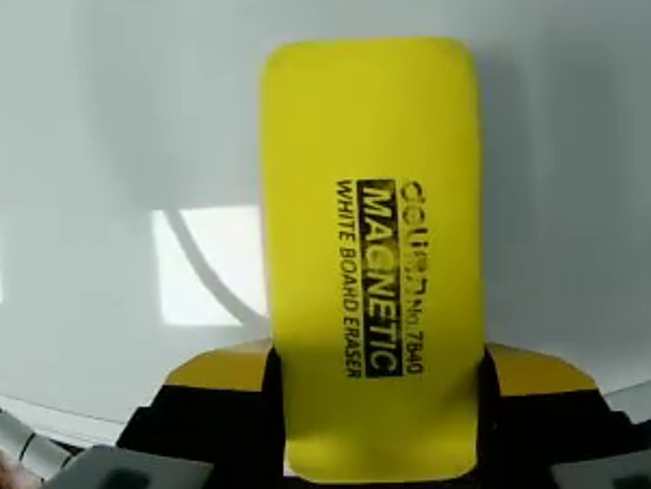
distance from camera to the eraser at (x=370, y=239): 9.1 cm
viewer distance to the spot at pixel (x=72, y=438): 17.0 cm
nearer of the spot at pixel (x=647, y=394) and the spot at pixel (x=277, y=267): the spot at pixel (x=277, y=267)
distance camera to the spot at pixel (x=433, y=438): 9.7 cm
depth to the spot at pixel (x=83, y=323): 16.0 cm
the spot at pixel (x=453, y=466) distance from viewpoint: 9.7 cm
the spot at pixel (x=150, y=286) camera distance: 15.3 cm
